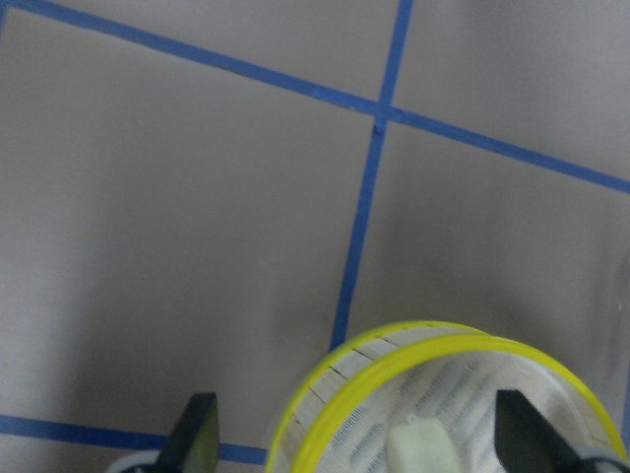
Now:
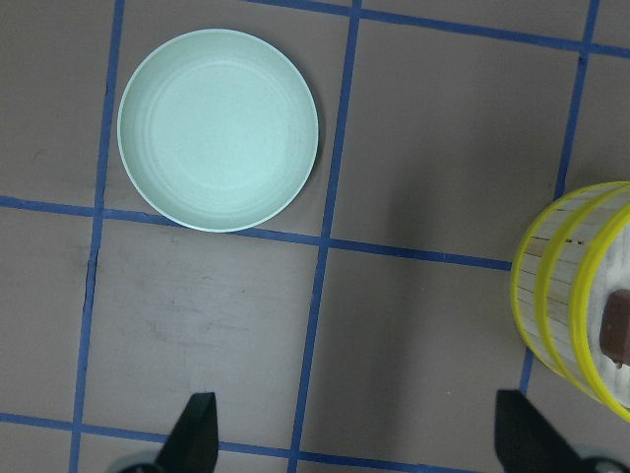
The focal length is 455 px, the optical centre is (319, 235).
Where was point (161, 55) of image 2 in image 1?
out of view
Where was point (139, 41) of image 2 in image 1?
out of view
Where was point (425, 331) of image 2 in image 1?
out of view
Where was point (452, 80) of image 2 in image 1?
[167, 135]
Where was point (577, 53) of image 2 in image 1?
[371, 119]
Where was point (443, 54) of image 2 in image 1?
[154, 92]
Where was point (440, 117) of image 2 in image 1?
[142, 195]
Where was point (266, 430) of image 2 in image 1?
out of view
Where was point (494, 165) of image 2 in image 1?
[234, 282]
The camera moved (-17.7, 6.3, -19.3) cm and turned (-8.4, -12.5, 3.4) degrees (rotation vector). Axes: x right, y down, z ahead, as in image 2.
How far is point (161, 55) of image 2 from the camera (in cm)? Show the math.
Same point in image 1: out of view, so can't triangulate
Depth ≈ 45.3 cm
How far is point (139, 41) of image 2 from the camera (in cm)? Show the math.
Same point in image 1: out of view, so can't triangulate
Depth ≈ 47.3 cm
